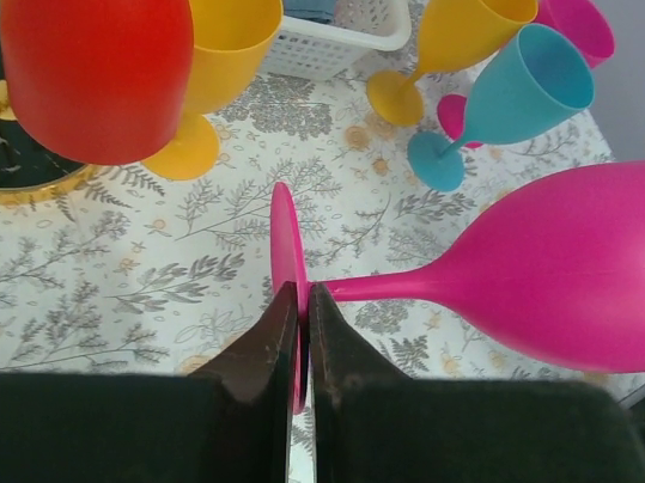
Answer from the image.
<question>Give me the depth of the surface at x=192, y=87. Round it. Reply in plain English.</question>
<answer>Close to 28 cm.</answer>
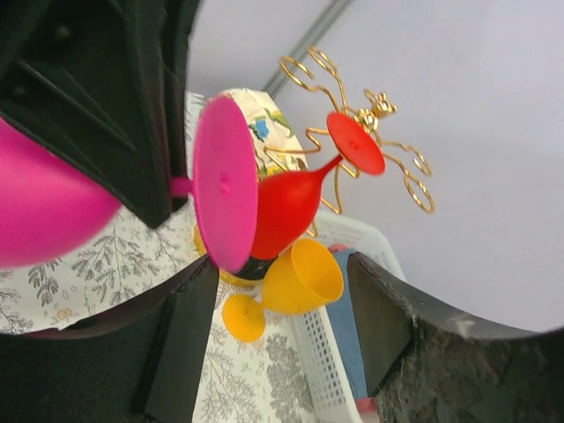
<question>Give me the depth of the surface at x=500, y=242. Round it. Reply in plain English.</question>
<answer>Close to 60 cm.</answer>
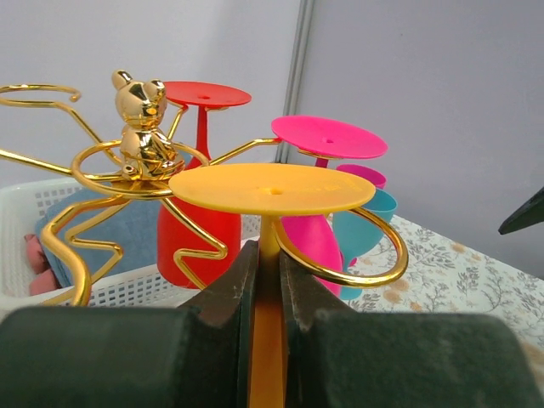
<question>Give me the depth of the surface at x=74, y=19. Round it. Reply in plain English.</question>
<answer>Close to 47 cm.</answer>
